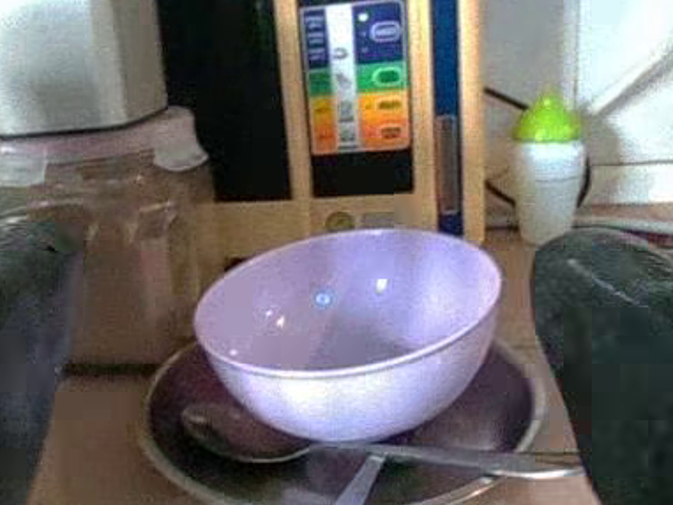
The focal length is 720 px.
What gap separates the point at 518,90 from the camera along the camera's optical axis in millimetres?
647

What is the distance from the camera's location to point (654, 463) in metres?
0.076

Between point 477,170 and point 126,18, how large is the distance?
26.8 cm

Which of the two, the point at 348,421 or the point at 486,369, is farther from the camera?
the point at 486,369

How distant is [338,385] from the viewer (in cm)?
28.8

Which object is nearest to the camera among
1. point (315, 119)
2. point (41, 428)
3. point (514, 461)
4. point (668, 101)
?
point (41, 428)

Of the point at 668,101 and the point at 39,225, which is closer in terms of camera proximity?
the point at 39,225

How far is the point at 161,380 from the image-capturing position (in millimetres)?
363

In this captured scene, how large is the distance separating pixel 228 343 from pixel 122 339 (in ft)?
0.304

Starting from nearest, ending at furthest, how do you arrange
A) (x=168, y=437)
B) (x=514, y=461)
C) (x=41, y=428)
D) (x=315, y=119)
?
(x=41, y=428) < (x=514, y=461) < (x=168, y=437) < (x=315, y=119)

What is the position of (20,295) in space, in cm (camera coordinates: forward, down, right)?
(7.4, 0.5, -3.4)

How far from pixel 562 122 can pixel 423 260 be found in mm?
226

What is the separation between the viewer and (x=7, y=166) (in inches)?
14.75

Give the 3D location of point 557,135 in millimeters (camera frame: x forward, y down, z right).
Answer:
(553, -90, 166)

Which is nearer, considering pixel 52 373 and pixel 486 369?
pixel 52 373

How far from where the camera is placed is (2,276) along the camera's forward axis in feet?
0.243

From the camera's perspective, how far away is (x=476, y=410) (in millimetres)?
356

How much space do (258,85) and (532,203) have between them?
0.236 m

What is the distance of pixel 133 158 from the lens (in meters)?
0.385

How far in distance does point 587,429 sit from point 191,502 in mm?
266

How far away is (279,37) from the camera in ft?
1.580

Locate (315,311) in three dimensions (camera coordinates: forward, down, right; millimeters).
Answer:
(406, 33, -12)

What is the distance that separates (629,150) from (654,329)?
2.080 feet
